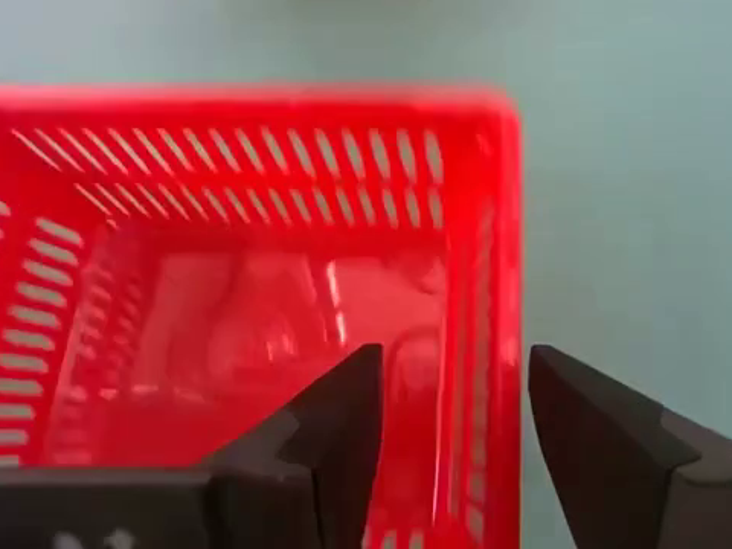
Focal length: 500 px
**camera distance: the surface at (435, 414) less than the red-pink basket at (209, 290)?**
yes

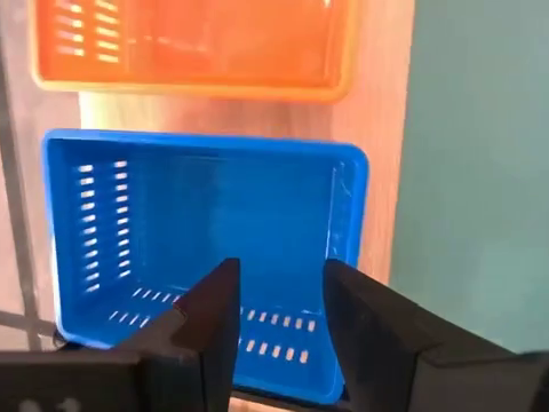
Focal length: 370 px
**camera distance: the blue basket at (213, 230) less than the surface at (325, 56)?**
no

